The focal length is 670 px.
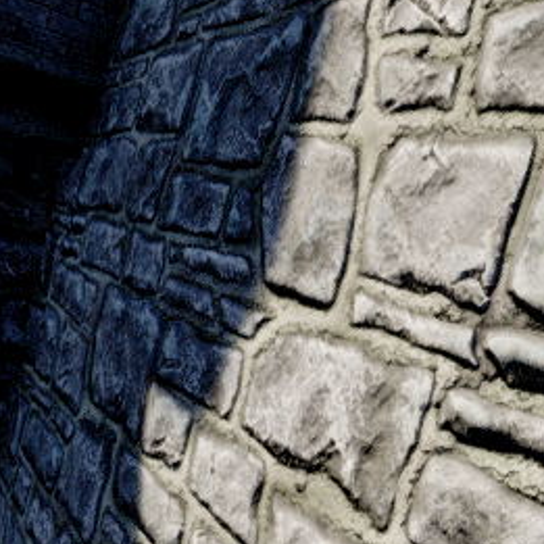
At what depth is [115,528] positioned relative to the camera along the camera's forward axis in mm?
3045

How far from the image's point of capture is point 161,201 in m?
3.27

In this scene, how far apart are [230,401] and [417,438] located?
950 millimetres

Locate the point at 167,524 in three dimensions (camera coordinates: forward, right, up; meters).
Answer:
(2.63, -0.36, -0.94)

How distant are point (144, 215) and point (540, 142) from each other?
2349 mm

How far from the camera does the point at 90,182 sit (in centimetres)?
431

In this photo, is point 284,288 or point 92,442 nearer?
point 284,288

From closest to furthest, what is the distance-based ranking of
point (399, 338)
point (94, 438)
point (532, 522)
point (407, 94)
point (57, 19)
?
point (532, 522) → point (399, 338) → point (407, 94) → point (94, 438) → point (57, 19)

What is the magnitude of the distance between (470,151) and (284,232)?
83 centimetres

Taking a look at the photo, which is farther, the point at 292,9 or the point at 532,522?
the point at 292,9

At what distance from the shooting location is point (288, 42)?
8.14 ft

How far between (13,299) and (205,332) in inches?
107

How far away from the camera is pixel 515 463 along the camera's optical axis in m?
1.31

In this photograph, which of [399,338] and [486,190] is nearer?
[486,190]

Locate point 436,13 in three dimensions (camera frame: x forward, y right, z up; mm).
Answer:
(1776, 459, 712)

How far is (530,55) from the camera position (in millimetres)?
1456

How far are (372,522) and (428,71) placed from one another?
119cm

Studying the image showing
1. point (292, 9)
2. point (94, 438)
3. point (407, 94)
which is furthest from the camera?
point (94, 438)

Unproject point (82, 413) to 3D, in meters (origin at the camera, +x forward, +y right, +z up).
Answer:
(3.68, -0.91, -0.72)

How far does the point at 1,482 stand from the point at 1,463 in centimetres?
14

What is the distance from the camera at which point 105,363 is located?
3.52 meters

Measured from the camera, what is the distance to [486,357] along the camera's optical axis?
142cm

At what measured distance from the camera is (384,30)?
1.97 meters
